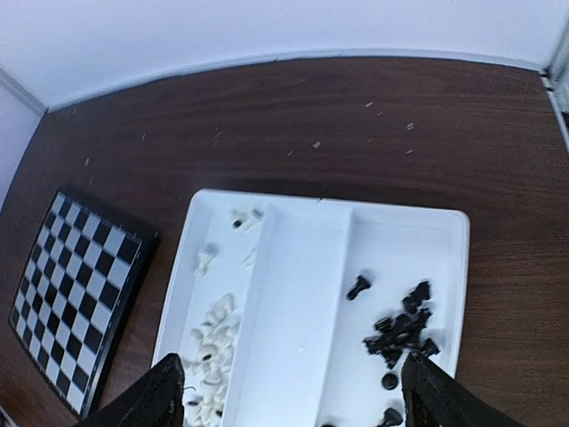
The white rectangular tray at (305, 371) is located 18.3 centimetres from the end effector's fingertips.
